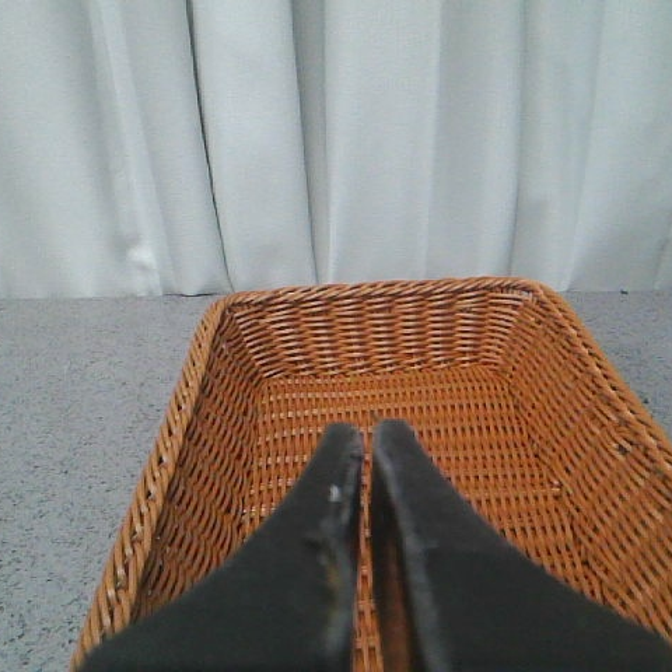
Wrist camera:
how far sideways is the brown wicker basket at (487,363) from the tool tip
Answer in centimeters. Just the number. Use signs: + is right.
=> +9.6
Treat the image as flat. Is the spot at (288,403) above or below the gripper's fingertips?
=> above
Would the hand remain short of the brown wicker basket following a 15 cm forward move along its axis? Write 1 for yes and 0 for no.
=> 1
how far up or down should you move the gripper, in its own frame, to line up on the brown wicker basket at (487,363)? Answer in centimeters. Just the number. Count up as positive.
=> -13.9
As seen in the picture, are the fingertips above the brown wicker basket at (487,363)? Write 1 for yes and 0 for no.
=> 0
